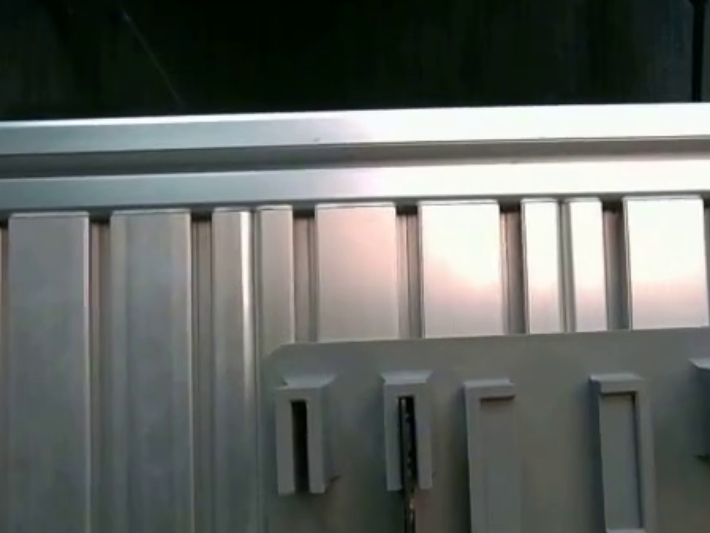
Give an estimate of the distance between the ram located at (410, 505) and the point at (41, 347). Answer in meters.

0.151 meters

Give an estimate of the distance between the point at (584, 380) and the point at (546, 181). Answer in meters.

0.077 meters

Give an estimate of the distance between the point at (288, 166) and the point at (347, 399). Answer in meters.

0.093 meters

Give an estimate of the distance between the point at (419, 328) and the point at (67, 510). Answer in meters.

0.150 meters

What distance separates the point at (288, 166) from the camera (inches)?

9.9 inches

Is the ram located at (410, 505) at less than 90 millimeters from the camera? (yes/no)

no

